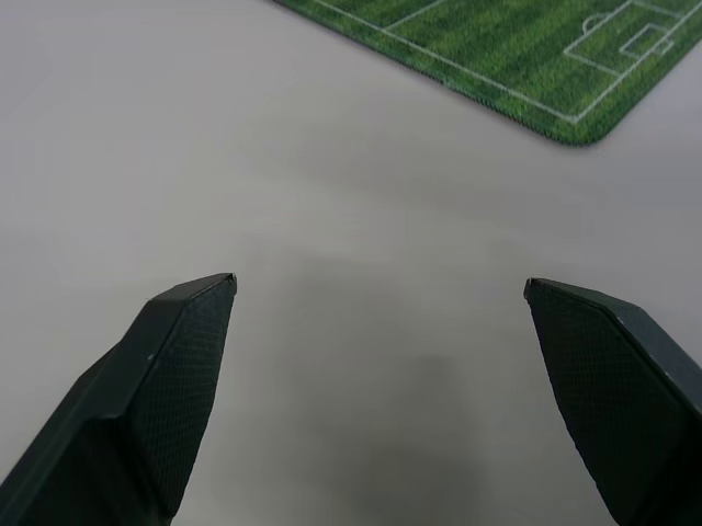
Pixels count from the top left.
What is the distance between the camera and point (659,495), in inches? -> The camera is separated from point (659,495) by 2.4 inches.
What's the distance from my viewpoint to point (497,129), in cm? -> Point (497,129) is at a depth of 17.7 centimetres.
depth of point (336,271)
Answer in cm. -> Along the camera's viewing axis, point (336,271) is 13.3 centimetres out.
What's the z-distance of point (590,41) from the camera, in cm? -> From where the picture was taken, point (590,41) is about 21.3 centimetres away.
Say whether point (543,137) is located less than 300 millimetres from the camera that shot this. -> yes
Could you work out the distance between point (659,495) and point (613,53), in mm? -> The direct distance between point (659,495) and point (613,53) works out to 216 millimetres.
